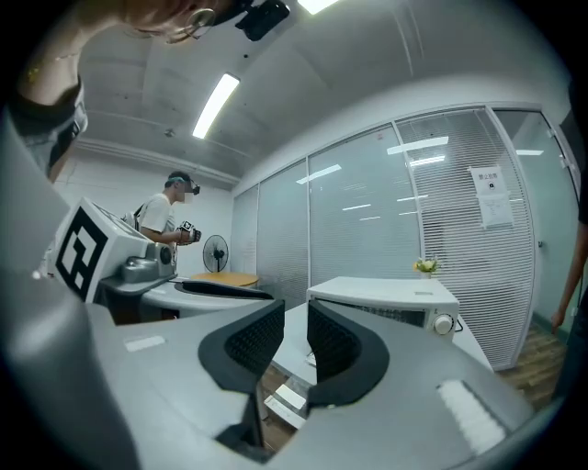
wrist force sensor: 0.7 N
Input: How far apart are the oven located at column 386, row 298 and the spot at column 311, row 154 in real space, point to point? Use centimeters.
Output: Approx. 184.3 centimetres.
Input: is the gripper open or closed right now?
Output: it's partly open
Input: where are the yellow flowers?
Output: the yellow flowers are on top of the white appliance.
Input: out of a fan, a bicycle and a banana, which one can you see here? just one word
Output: fan
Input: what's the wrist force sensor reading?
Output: 0.7 N
